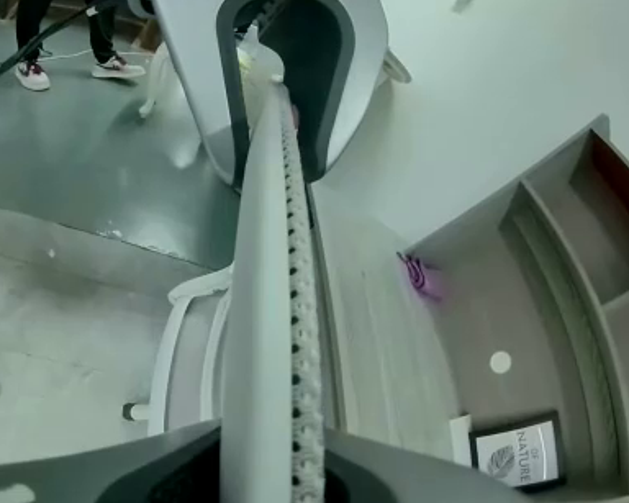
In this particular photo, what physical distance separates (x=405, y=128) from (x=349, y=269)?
83.2cm

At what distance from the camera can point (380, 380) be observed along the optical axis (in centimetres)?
35.3

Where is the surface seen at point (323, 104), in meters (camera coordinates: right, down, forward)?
(0.007, -0.070, 0.115)

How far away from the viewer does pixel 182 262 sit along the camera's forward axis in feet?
2.367

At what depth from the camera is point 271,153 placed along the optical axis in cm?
11.0

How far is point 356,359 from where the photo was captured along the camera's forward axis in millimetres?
338

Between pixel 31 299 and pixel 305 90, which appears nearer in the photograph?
pixel 305 90

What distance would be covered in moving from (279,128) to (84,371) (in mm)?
898

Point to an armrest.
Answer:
(190, 328)

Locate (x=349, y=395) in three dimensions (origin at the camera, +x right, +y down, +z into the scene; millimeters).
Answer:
(53, 184, 295)

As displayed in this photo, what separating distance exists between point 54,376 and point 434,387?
104.3 cm

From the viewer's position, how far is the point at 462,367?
562 mm

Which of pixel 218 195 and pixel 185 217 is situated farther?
pixel 218 195

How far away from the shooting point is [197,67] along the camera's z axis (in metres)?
0.083

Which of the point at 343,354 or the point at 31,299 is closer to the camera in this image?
the point at 343,354

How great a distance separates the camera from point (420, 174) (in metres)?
0.891

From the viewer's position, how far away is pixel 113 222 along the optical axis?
2.024 feet

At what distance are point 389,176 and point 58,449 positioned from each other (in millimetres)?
1497
